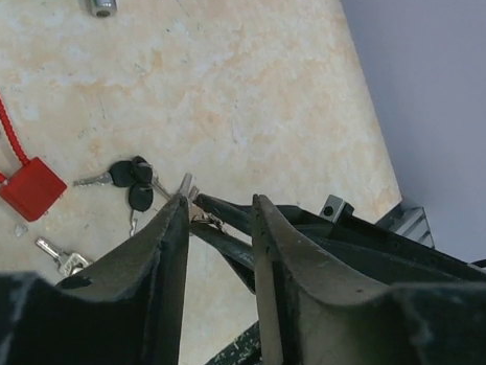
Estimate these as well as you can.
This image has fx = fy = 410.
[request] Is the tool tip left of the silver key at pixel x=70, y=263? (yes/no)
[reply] no
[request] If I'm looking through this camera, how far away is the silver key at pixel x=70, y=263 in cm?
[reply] 29.2 centimetres or so.
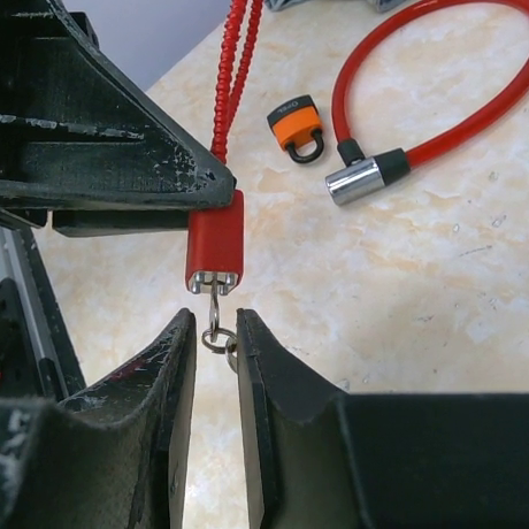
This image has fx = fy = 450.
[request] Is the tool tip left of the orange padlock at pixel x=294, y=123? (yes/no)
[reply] yes
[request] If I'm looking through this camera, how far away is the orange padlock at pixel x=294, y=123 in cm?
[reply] 40.8 centimetres or so.
